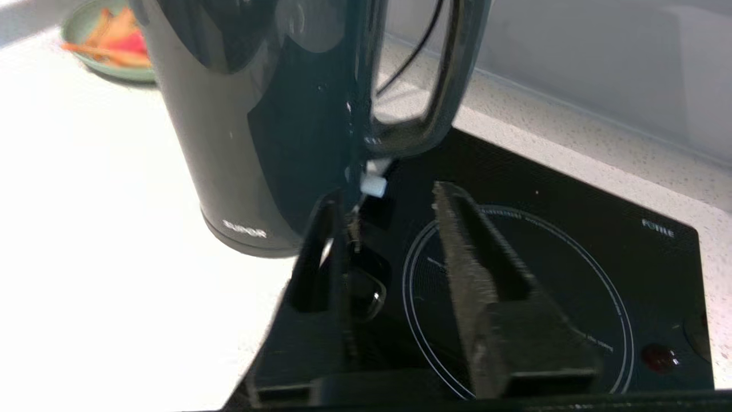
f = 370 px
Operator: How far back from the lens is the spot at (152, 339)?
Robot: 23.3cm.
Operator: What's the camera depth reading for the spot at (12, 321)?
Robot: 22.7cm.
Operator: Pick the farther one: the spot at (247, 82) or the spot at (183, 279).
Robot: The spot at (183, 279).
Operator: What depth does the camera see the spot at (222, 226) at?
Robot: 27.1cm.
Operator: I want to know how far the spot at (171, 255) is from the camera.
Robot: 26.8cm.
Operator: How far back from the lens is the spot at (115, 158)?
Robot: 31.0cm.
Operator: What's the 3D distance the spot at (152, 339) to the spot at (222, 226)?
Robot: 8.6cm.
